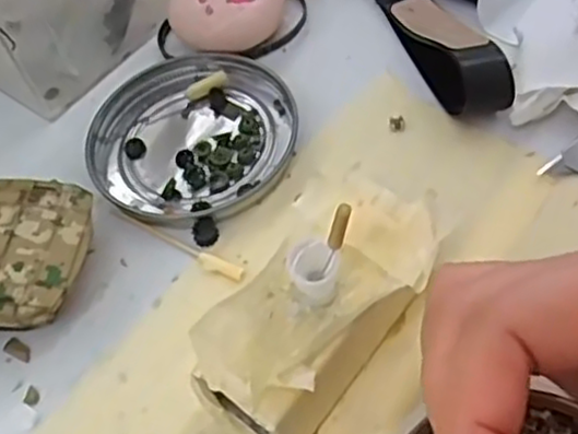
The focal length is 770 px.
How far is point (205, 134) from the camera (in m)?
0.297
